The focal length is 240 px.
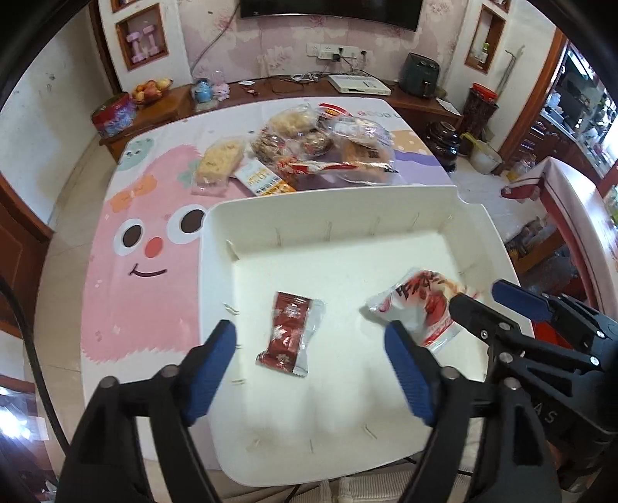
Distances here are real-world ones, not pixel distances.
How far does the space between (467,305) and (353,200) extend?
15.8cm

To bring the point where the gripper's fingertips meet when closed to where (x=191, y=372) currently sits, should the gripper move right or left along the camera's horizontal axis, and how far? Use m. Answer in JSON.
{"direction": "left", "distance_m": 0.042}

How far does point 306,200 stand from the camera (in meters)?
0.229

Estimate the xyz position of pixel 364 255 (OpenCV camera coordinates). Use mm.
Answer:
(70, -8, 289)

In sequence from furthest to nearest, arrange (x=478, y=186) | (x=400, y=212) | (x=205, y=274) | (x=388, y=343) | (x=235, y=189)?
(x=478, y=186), (x=235, y=189), (x=400, y=212), (x=205, y=274), (x=388, y=343)

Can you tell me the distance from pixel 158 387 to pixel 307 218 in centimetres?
21.7

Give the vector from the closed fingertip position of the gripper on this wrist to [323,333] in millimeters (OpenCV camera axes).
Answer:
(18, 42, 116)

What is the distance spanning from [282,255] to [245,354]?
0.122m

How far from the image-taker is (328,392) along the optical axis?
21.9 cm

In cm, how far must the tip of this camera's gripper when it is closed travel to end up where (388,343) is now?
4.7

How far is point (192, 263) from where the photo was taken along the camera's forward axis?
11.06 inches

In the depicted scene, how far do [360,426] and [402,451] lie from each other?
0.207 ft

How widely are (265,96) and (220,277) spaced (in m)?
1.227

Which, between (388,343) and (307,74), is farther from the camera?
(307,74)

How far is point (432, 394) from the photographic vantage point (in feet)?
0.203

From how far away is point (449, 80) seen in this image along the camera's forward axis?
1143 mm

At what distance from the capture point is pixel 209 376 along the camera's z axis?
79 mm

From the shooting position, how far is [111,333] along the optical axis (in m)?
0.232

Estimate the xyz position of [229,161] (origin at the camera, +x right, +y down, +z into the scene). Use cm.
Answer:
(-11.9, -15.3, 32.5)

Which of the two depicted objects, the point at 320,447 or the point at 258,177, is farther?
the point at 258,177

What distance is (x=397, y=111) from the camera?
45.09 inches

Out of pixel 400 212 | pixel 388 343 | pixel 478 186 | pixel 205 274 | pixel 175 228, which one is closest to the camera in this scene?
pixel 388 343

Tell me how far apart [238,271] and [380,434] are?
246mm

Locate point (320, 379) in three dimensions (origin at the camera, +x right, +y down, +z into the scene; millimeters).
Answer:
(13, 121, 225)

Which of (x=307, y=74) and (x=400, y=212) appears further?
(x=307, y=74)

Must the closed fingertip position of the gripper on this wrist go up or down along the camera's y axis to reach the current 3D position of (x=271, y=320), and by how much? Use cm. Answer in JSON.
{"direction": "down", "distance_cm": 2.9}

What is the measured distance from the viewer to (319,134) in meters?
0.355
